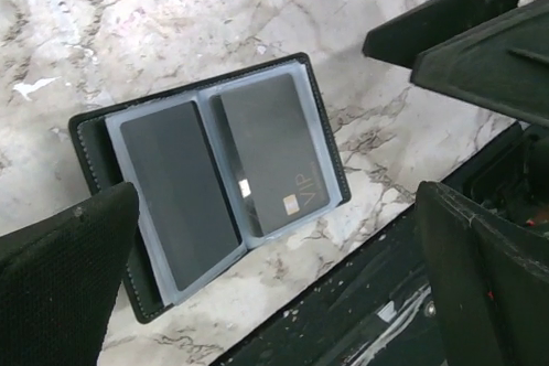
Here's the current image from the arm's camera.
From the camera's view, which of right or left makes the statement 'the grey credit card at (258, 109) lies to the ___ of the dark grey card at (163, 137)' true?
right
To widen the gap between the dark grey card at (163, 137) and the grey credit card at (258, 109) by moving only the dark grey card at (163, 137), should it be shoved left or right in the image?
left
